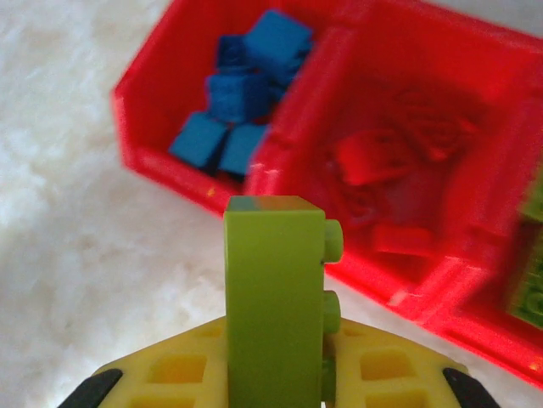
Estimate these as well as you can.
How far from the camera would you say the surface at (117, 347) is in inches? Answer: 10.4 inches.
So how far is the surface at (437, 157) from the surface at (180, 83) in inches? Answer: 8.1 inches.
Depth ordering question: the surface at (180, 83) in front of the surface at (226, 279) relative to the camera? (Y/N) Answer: N.
